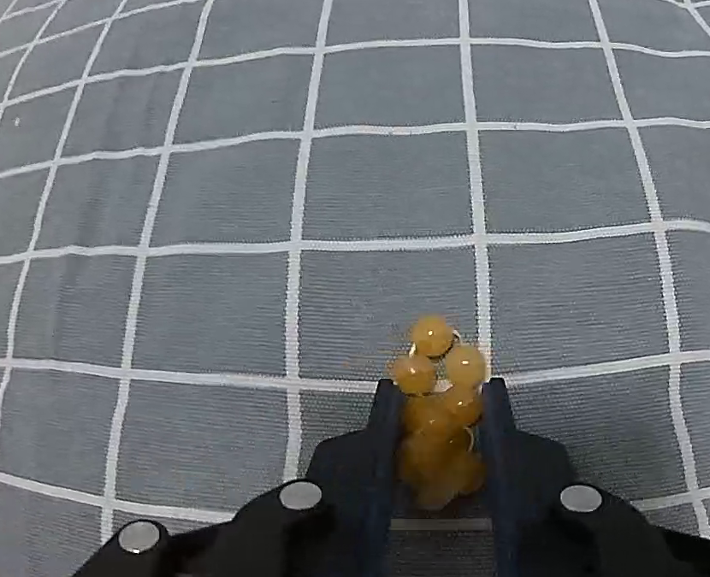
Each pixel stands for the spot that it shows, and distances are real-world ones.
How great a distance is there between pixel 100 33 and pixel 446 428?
210 mm

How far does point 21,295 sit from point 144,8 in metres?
0.129

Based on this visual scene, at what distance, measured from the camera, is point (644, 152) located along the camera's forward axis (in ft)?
0.441

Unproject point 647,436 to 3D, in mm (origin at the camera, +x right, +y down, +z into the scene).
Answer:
(67, 36, 107)

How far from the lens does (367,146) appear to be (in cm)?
15.0

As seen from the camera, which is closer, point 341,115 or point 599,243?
point 599,243

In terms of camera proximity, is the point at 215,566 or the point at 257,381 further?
the point at 257,381

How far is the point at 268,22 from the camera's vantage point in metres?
0.176

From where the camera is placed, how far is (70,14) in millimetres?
205

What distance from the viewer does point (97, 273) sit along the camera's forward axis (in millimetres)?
149

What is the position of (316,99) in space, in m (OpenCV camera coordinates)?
(-0.014, -0.059, 0.159)

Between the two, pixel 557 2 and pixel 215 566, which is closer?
pixel 215 566

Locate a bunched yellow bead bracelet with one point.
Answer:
[437, 362]

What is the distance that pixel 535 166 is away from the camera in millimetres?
139

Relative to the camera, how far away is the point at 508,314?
125mm

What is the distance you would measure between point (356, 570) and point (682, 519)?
0.082 m

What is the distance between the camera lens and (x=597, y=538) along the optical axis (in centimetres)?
6.3

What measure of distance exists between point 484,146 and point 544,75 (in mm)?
36
